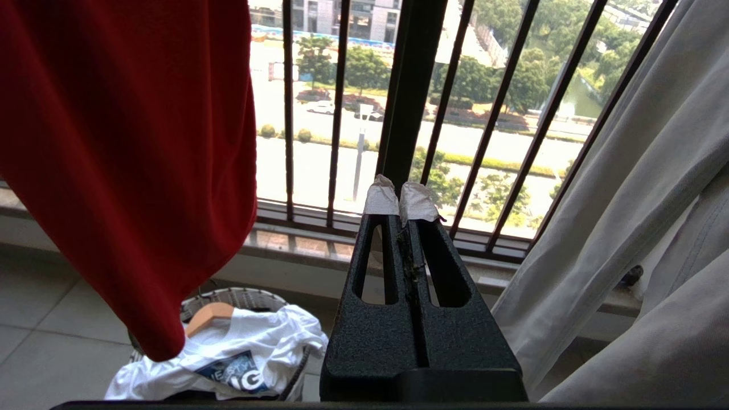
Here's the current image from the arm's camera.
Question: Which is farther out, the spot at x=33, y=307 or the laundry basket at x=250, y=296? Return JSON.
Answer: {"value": "spot at x=33, y=307"}

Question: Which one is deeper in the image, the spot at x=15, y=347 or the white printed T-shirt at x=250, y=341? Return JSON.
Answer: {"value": "spot at x=15, y=347"}

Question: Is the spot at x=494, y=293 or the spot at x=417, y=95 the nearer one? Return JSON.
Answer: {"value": "spot at x=417, y=95"}

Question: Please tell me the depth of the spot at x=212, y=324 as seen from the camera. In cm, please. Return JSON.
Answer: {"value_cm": 82.7}

